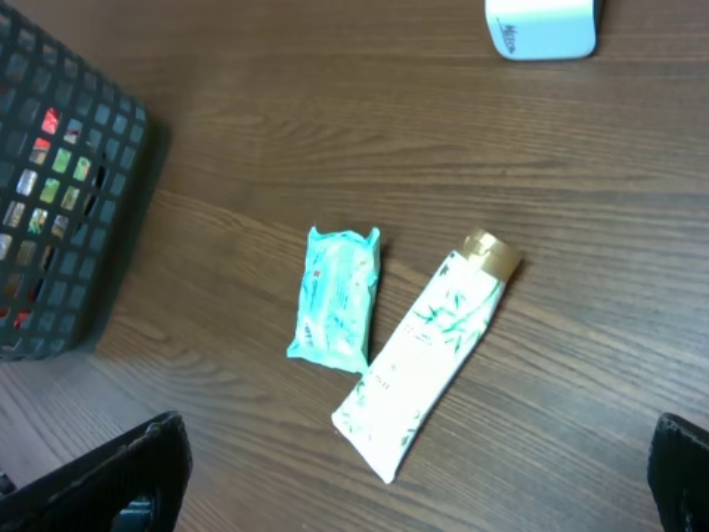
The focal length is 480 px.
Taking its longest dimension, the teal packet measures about 12.1 centimeters.
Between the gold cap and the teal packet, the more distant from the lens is the teal packet.
